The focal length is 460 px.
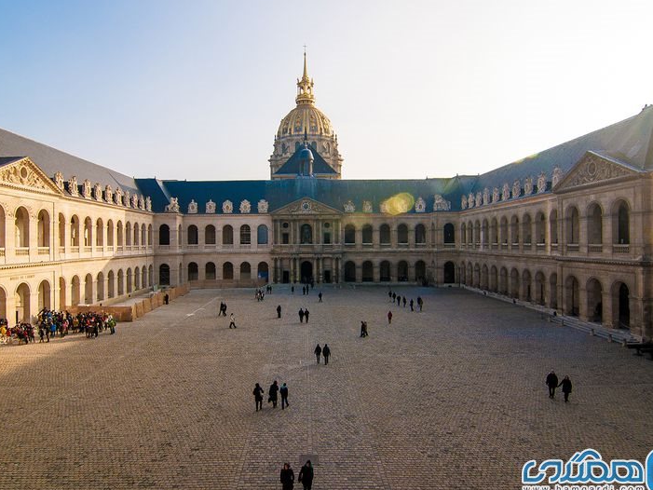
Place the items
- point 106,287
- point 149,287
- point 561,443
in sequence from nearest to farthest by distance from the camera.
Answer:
point 561,443, point 106,287, point 149,287

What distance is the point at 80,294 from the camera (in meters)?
44.4

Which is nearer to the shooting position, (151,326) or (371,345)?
(371,345)

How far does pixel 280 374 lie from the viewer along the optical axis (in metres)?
24.7

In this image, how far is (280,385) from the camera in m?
22.8

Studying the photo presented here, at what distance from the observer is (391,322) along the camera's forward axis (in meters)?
39.6

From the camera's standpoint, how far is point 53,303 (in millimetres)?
38672

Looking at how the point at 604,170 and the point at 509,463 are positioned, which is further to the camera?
the point at 604,170

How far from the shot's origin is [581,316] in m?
38.1

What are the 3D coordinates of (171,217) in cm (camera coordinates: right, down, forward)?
(-2291, -406, 6760)

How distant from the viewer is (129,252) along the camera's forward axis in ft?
188

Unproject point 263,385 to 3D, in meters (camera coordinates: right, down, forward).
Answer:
(-3.11, 6.84, 22.57)

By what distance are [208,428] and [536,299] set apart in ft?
129

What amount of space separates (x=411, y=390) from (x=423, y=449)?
601 cm

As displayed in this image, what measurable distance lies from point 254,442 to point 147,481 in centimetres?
390

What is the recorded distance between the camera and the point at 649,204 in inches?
1249

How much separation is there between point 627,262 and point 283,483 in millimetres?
30116

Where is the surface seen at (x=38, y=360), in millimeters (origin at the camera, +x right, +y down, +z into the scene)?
(-17059, 6873, 26796)

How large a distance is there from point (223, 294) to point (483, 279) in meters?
34.0

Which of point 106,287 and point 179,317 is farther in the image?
point 106,287

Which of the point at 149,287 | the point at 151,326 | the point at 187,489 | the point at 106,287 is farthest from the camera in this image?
the point at 149,287

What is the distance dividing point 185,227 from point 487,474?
204 ft

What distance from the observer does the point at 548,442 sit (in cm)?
1676
